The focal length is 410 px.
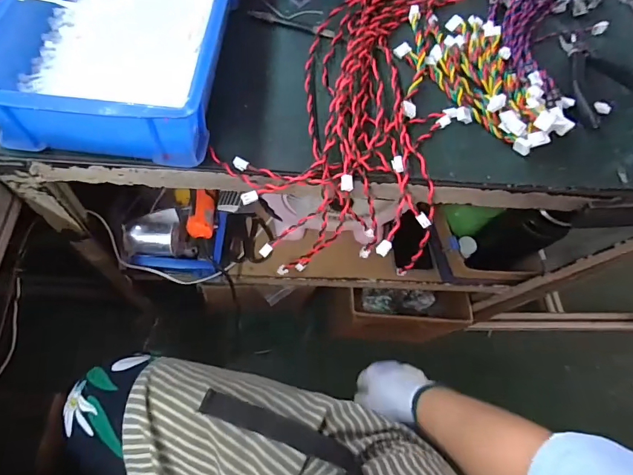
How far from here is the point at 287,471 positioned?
42.0cm

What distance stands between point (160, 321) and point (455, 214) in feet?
2.49

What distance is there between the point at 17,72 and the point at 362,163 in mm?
347

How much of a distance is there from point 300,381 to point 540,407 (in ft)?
2.05

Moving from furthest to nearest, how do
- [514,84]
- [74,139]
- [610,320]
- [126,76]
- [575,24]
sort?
[610,320] → [575,24] → [514,84] → [126,76] → [74,139]

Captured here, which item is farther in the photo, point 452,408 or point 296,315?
point 296,315

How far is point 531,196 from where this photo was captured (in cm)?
45.4

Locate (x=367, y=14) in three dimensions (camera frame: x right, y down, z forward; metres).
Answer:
(0.062, -0.283, 0.503)

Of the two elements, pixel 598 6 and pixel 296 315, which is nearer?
pixel 598 6

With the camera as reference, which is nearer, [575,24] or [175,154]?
[175,154]

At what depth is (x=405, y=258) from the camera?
0.81m

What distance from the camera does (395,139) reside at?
0.44m

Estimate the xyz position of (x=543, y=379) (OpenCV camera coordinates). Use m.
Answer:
(0.592, 0.367, 1.217)

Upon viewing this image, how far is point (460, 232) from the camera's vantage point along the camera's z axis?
794 mm

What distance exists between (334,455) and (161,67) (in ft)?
1.48

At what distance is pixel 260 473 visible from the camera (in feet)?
1.38

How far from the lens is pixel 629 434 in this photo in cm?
119.1

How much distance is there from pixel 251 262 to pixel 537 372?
888 millimetres

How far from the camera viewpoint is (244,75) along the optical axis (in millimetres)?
450

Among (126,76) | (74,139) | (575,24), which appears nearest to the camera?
(74,139)

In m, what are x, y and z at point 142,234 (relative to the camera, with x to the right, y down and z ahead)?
(-0.285, -0.006, 0.643)

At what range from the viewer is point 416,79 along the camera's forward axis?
0.47 metres

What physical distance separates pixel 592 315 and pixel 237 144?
48.48 inches
